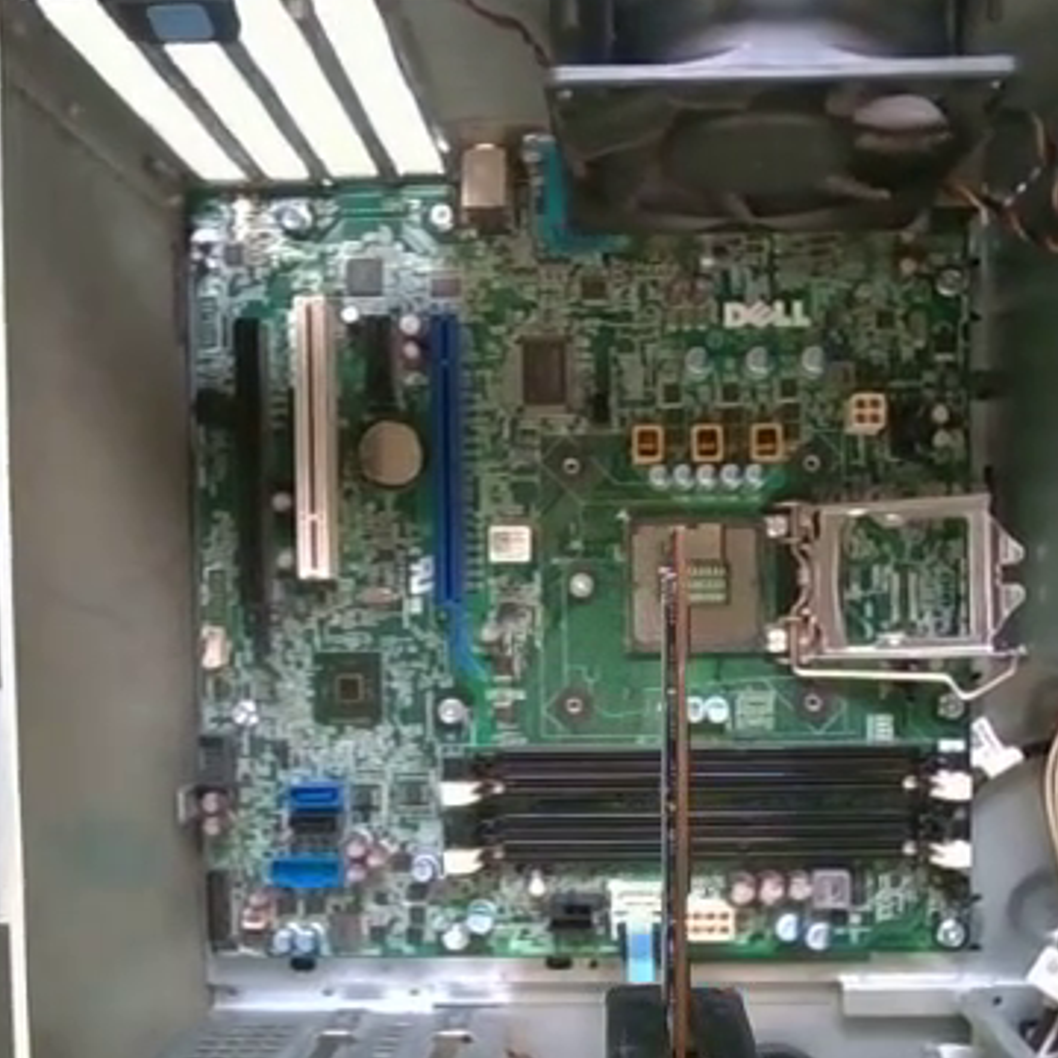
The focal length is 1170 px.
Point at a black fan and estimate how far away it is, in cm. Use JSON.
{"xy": [739, 107], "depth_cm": 24.0}
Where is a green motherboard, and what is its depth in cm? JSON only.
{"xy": [430, 606], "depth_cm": 36.7}
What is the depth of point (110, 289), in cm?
31.8
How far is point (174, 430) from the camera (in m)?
0.360
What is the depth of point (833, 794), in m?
0.362
